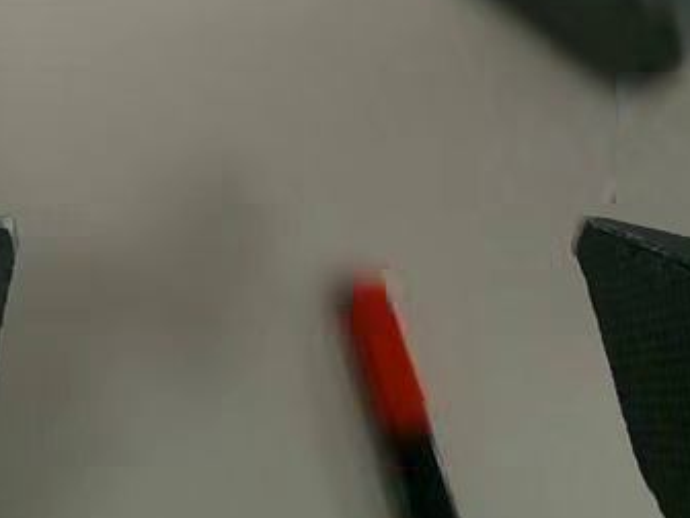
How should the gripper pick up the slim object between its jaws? Close gently across its narrow sides.
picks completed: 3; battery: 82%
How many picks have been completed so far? 3 picks
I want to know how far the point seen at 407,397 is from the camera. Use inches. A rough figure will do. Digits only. 7
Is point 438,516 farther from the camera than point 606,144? no
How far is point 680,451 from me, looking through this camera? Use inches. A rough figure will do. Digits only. 3
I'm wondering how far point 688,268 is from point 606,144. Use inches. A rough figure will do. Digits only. 6
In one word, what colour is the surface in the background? Grey
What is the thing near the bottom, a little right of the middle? It is a blurry, slim stick-like object with a bright end and a black lower part.
